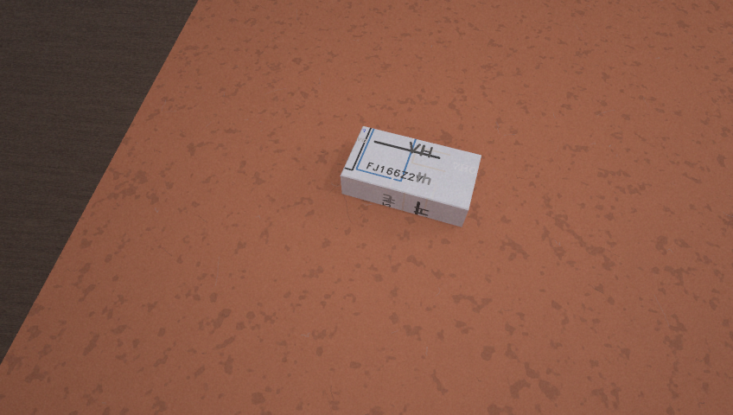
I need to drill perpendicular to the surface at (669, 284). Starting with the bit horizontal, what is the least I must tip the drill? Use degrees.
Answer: 90
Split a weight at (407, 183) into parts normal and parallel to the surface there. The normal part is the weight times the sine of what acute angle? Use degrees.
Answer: 90
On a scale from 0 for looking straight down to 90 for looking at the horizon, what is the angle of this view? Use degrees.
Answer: 32
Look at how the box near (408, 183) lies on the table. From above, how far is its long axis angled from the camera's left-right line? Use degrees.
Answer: 18
